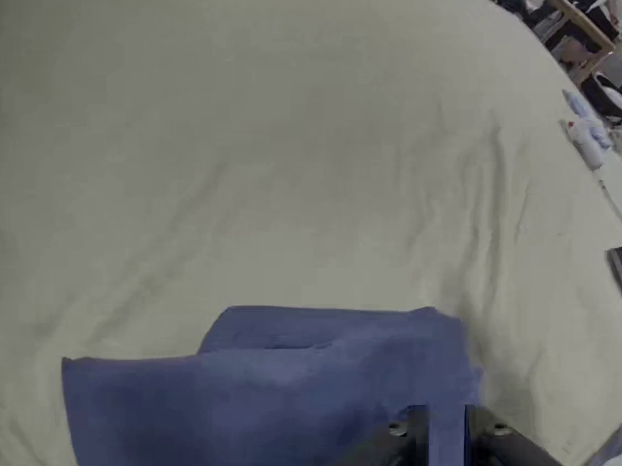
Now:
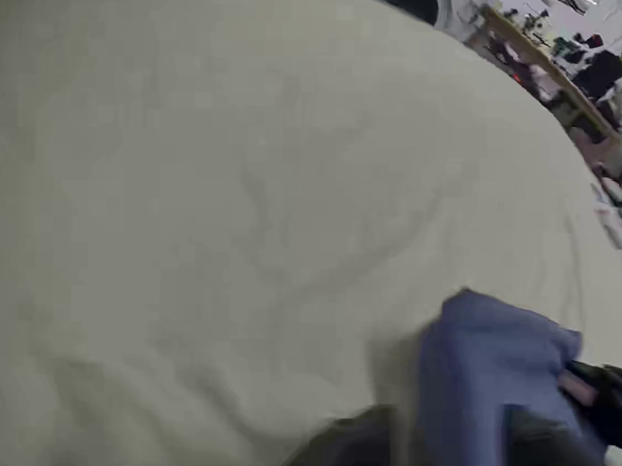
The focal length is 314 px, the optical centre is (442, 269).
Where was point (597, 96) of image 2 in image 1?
[587, 3]
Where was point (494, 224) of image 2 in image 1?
[321, 175]
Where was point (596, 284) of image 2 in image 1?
[538, 225]
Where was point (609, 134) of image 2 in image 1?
[604, 43]
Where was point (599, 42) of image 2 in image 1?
out of view
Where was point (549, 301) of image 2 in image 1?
[416, 272]
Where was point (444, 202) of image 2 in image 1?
[231, 169]
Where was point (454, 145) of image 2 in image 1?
[286, 80]
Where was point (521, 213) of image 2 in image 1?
[392, 145]
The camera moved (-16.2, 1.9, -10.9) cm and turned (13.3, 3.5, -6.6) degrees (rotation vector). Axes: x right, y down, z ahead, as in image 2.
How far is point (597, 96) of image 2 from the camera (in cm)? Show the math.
In image 1: (587, 3)
Lens distortion: too large to triangulate
Depth by eye ~ 298.2 cm
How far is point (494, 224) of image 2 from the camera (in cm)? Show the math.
In image 1: (321, 175)
Lens distortion: too large to triangulate
Depth by eye ~ 34.7 cm
